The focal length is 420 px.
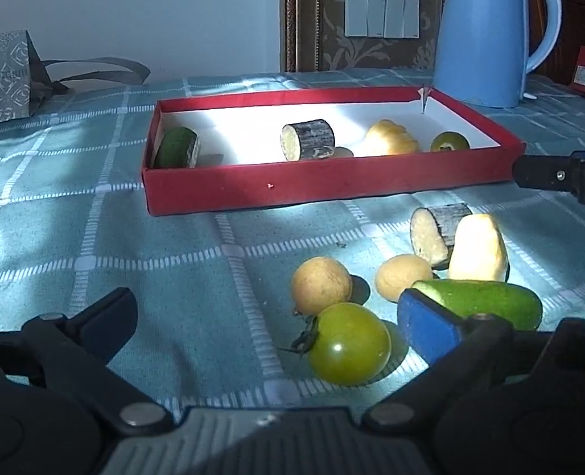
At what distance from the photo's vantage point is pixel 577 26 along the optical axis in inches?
33.47

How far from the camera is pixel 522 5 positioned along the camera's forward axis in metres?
0.496

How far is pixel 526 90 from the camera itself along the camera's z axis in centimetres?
67.1

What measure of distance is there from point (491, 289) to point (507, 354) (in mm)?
104

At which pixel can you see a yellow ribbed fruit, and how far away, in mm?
[390,139], 354 mm

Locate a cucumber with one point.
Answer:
(481,304)

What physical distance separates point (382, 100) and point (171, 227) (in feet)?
1.021

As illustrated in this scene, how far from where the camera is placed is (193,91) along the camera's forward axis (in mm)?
560

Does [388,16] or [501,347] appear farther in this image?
[388,16]

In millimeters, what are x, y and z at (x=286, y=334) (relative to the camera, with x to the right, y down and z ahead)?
(-2, 46, 195)

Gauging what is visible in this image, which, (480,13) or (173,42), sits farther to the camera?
(173,42)

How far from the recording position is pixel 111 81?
0.606 meters

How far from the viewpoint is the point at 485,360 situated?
81 millimetres

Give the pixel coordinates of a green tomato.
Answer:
(449,141)

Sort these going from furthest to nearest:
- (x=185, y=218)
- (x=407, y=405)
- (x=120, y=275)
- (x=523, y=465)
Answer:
(x=185, y=218)
(x=120, y=275)
(x=407, y=405)
(x=523, y=465)

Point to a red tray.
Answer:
[327,193]

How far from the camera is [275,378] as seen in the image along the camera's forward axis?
0.173m

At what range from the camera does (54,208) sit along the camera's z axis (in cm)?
27.9

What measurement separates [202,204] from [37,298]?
125 mm

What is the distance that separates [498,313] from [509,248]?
0.103m

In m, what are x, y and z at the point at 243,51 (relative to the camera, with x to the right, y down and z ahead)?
(-0.091, -0.351, 0.745)
